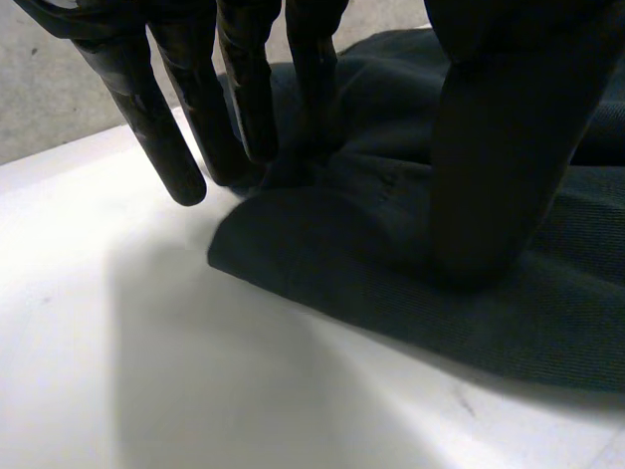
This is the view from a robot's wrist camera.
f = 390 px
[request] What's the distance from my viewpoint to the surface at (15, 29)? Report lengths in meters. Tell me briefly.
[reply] I'd say 0.415 m.
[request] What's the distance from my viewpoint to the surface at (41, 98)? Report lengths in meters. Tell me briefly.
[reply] Looks like 0.446 m.
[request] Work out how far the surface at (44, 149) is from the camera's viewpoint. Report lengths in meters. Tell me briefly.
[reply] Looks like 0.460 m.
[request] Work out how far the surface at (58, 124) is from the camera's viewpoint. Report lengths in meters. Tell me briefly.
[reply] Close to 0.463 m.
